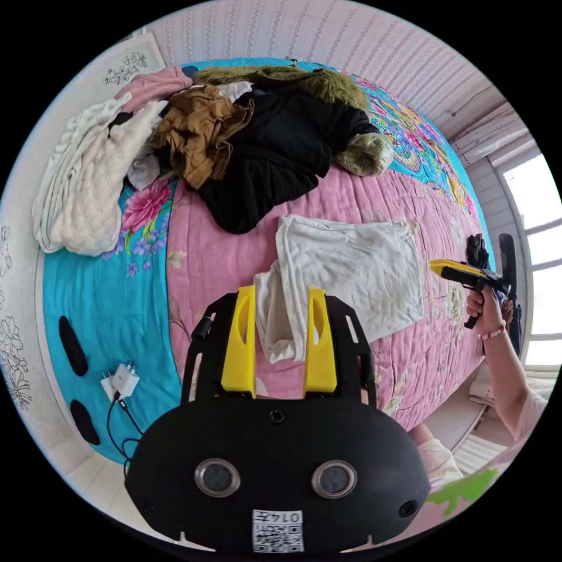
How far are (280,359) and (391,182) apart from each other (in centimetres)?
63.5

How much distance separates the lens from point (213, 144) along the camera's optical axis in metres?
0.257

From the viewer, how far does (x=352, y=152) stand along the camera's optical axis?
34.3cm

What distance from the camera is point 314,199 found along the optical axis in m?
0.353

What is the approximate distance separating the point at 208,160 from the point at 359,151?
1.274 ft

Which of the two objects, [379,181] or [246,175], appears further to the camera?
[379,181]

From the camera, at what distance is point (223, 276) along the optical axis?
303 millimetres

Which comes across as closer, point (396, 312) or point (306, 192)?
point (306, 192)

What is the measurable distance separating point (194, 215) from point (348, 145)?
0.427 m

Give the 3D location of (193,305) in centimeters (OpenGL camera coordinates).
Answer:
(-17.6, -3.9, -29.1)

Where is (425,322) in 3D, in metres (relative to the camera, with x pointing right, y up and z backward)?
(0.473, -0.121, -0.418)

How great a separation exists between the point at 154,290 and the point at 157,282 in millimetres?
18

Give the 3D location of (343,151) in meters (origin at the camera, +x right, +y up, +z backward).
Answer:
(0.163, 0.364, -0.339)

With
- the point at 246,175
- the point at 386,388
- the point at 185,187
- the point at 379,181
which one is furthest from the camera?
the point at 379,181

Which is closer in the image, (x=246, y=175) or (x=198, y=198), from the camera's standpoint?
(x=246, y=175)

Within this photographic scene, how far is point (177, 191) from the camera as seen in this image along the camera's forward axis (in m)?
0.303

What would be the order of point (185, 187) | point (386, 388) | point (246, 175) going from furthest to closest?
1. point (386, 388)
2. point (185, 187)
3. point (246, 175)

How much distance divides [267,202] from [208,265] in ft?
0.548

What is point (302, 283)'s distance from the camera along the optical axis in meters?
0.319

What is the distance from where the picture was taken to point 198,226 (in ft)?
0.991

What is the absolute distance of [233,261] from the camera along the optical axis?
0.309 m

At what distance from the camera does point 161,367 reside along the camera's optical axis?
268 mm

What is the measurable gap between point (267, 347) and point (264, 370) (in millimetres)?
56
